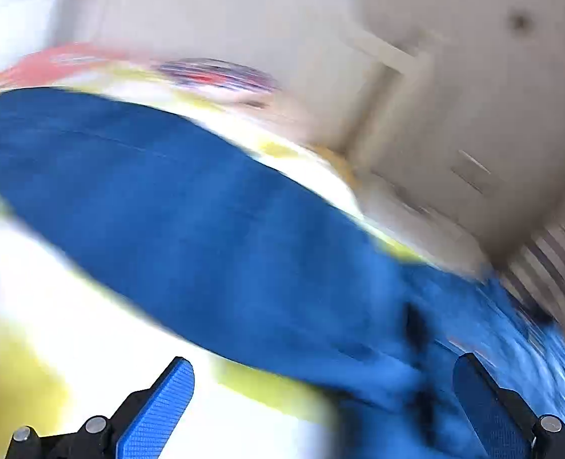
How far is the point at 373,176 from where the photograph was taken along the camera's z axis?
3.428 feet

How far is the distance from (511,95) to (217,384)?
1149 mm

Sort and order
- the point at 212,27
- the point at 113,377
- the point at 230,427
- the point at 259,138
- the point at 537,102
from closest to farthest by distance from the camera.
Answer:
the point at 113,377
the point at 230,427
the point at 259,138
the point at 537,102
the point at 212,27

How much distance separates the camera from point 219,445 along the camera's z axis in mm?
135

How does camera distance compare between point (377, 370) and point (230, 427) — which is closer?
point (230, 427)

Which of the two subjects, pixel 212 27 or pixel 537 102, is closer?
pixel 537 102

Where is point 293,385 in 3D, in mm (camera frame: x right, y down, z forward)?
(5, 99, 181)

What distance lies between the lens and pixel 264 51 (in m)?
0.971

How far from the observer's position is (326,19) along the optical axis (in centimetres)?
86.0

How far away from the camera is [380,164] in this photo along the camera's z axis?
104.3cm

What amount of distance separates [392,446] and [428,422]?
41mm

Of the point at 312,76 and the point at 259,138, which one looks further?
the point at 312,76

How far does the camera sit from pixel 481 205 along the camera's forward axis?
98.6 cm

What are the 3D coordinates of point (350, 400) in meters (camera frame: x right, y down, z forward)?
(0.042, 0.109, 0.175)

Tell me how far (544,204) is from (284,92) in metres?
1.058

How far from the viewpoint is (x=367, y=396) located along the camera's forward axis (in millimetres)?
169

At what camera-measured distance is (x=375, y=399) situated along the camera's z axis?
0.546 ft

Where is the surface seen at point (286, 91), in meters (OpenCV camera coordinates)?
(0.003, -0.486, 1.013)

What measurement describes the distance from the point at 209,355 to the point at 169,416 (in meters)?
0.093

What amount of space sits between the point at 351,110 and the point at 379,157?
19.3cm

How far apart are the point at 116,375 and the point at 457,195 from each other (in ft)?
3.775

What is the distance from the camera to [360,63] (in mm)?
898

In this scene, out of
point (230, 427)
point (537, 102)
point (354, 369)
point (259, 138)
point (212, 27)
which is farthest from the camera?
point (212, 27)
